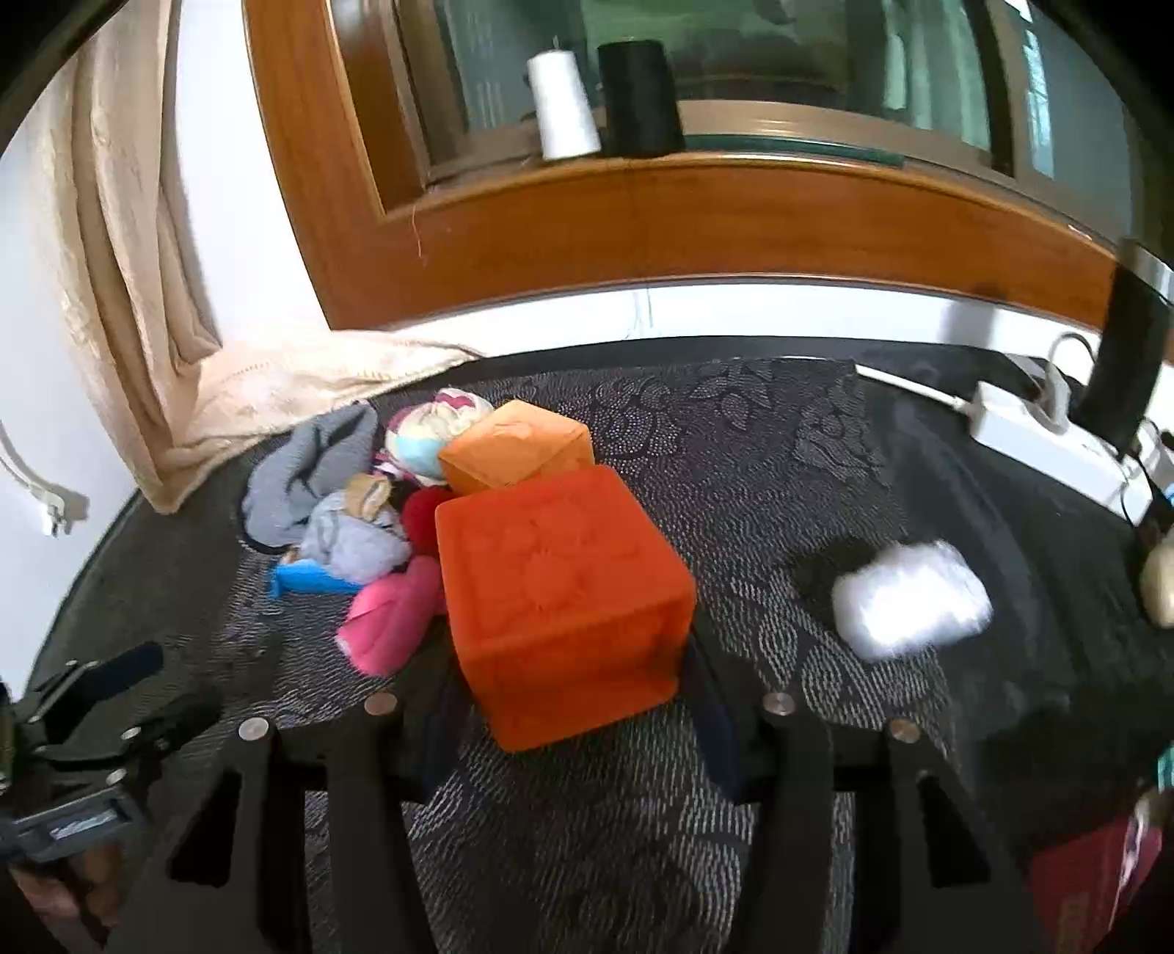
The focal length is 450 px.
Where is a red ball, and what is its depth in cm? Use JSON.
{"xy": [423, 514], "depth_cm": 20.2}
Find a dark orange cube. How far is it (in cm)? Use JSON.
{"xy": [565, 602], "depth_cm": 9.2}
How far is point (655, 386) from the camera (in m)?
0.30
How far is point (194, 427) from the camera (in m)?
0.35
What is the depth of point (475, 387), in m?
0.36
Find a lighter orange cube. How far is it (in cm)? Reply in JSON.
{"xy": [517, 444], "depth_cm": 20.5}
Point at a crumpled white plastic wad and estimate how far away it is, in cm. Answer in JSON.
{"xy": [910, 597], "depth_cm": 12.8}
